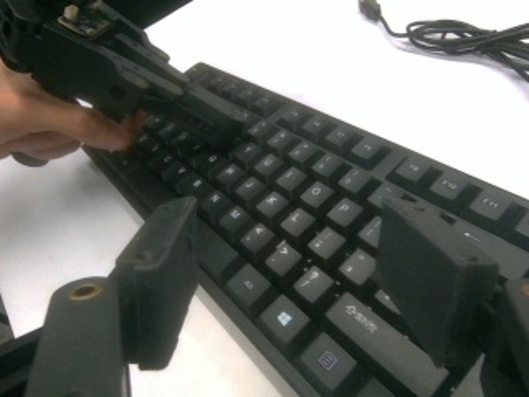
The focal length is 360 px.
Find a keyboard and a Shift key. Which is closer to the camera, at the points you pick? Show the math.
Keyboard: pixel (291, 189), depth ~ 19.3 cm
Shift key: pixel (371, 339), depth ~ 13.6 cm
Comparison: 13.6 < 19.3
Closer to the camera: Shift key
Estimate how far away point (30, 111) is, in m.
0.20
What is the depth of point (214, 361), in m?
0.17
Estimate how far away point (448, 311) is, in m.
0.07
